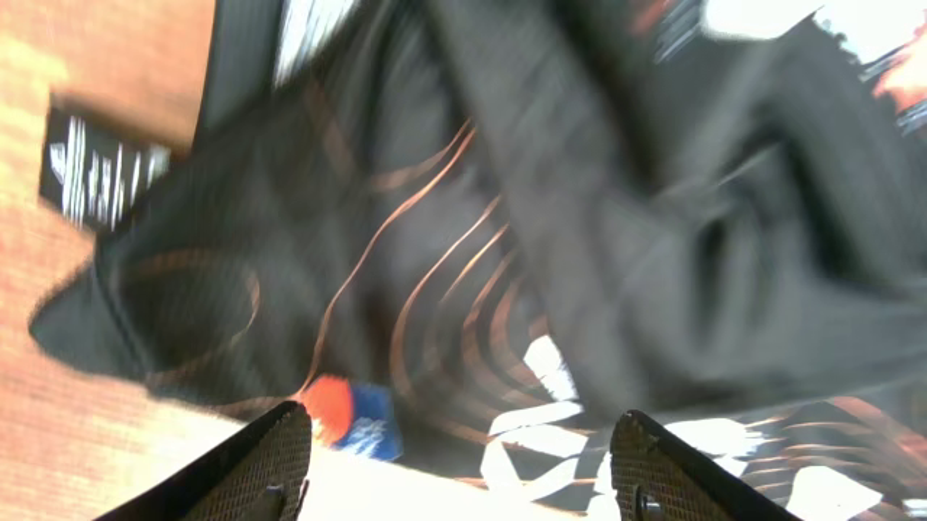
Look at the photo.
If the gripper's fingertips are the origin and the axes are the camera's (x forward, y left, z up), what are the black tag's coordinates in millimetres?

28, 95, 59

